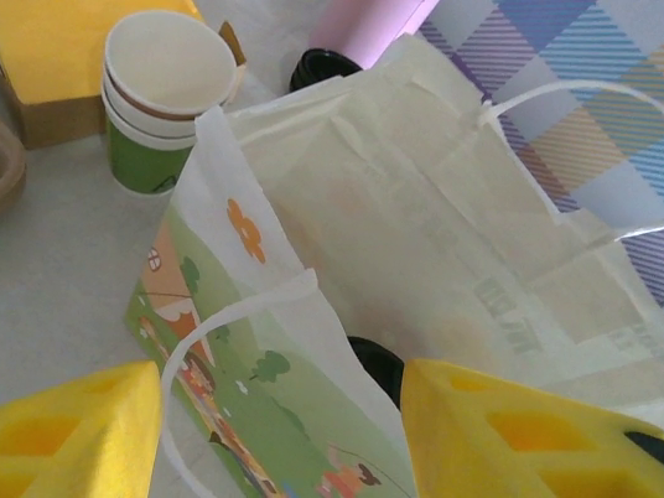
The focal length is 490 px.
Viewed in portrait after an anticlockwise quarter-turn, does the cup lie toward the top or bottom?
Answer: bottom
Sorting the image centre and the cup by x descending, which comes first, the object or the centre?
Answer: the centre
